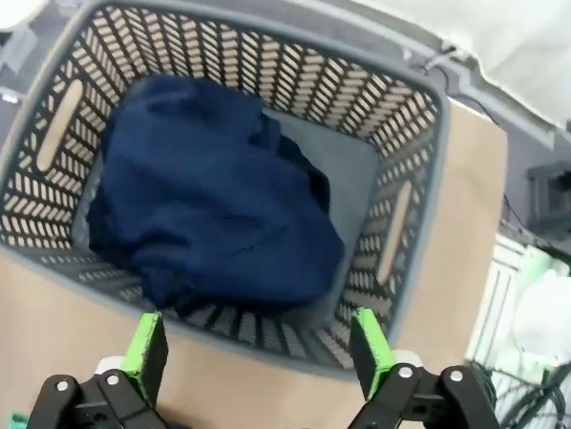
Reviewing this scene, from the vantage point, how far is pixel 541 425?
18.67 inches

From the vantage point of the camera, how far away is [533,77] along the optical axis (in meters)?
1.15

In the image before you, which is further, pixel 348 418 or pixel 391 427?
pixel 348 418

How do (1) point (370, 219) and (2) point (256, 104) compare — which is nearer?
(2) point (256, 104)

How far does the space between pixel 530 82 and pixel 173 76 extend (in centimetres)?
157.4

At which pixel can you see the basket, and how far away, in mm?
[432, 133], 238 mm

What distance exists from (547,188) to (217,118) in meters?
1.57

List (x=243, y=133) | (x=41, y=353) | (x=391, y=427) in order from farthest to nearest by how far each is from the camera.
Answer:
(x=41, y=353)
(x=243, y=133)
(x=391, y=427)

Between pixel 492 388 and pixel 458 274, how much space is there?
31.0 cm

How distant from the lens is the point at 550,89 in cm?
114.8

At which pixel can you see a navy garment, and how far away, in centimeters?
(211,218), 21.2 centimeters

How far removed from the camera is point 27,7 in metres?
0.35

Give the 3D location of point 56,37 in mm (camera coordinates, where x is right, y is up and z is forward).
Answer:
(-1078, 846, 1230)

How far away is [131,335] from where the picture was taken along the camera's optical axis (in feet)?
0.99

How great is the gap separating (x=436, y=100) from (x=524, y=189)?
1.53 metres

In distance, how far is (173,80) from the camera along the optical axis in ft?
0.83

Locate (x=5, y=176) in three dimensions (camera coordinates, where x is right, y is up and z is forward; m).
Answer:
(-0.208, 0.029, 0.196)

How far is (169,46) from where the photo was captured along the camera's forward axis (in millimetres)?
272

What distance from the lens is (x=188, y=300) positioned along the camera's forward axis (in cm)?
22.3
